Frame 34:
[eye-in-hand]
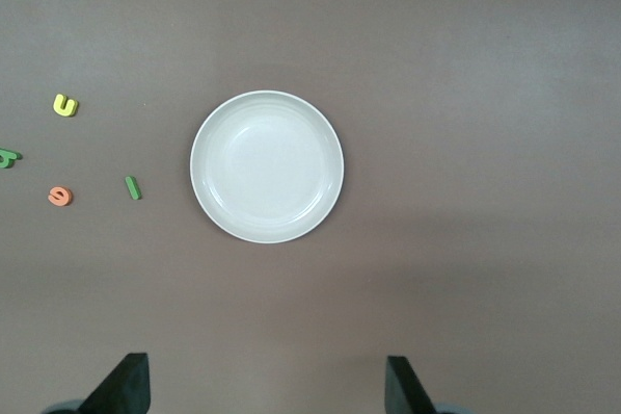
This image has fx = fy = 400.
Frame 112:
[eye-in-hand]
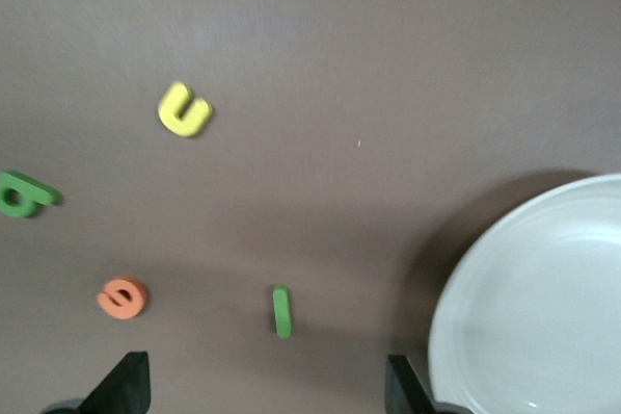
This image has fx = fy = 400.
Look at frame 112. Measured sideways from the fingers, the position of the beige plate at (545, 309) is 6.5 inches right.
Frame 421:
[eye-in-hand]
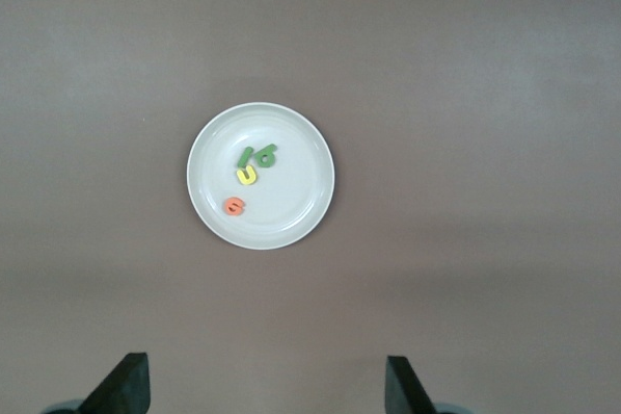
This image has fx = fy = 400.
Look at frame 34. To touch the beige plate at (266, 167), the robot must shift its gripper 1.1 inches left, 3.2 inches up and 15.4 inches forward.
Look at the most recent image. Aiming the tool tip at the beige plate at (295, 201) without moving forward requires 0.5 inches right and 1.4 inches up.
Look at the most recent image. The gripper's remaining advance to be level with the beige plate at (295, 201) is 16.3 inches.
